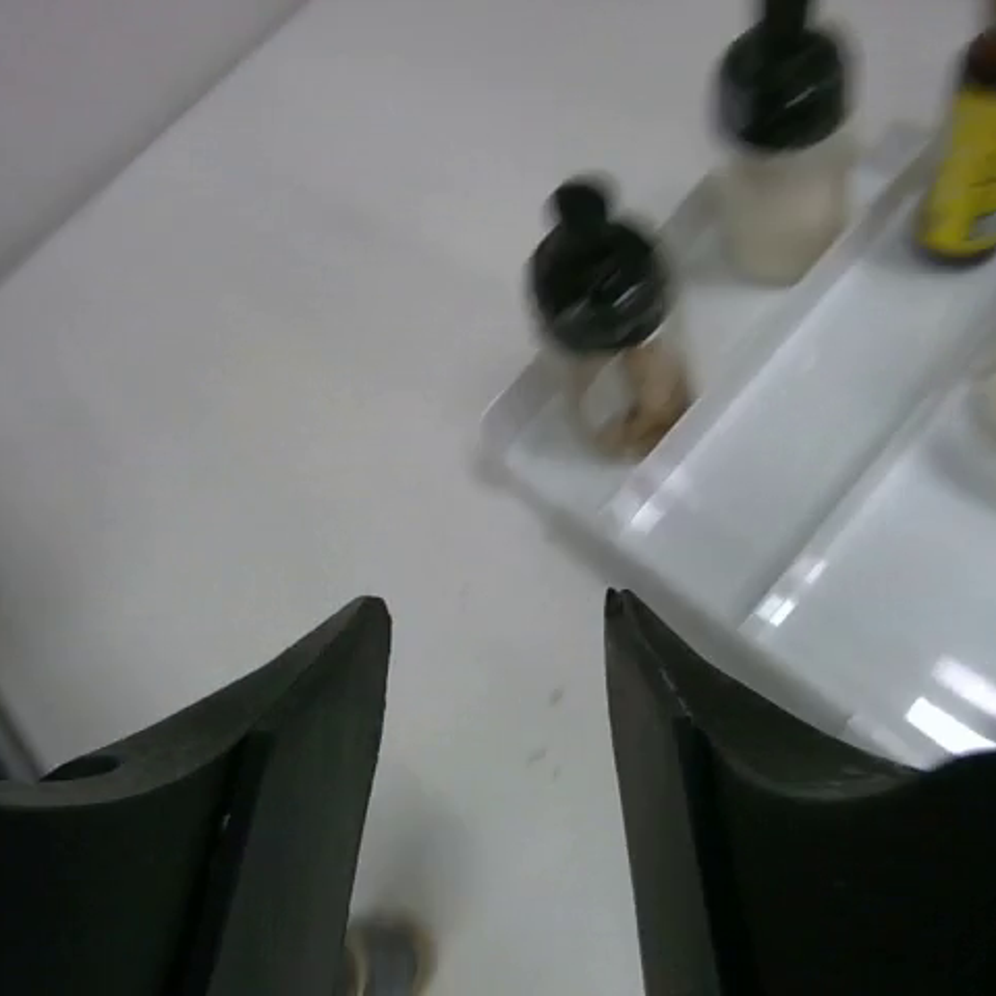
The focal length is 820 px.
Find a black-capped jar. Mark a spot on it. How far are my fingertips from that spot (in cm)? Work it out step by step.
Where the fingertips would meet: pixel (496, 610), depth ≈ 14.9 cm
Black-capped jar: pixel (600, 289), depth ≈ 31.3 cm
Ahead = object depth − fingertip depth = 31.3 − 14.9 = 16.4 cm
Right of the fingertips ≈ 3.4 cm
Down from the fingertips ≈ -10.1 cm
Distance = √(ahead² + right² + down²) = √(16.4² + 3.4² + (-10.1)²) = 19.6 cm
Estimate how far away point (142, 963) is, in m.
0.061
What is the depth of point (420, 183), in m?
0.530
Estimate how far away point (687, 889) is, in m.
0.075
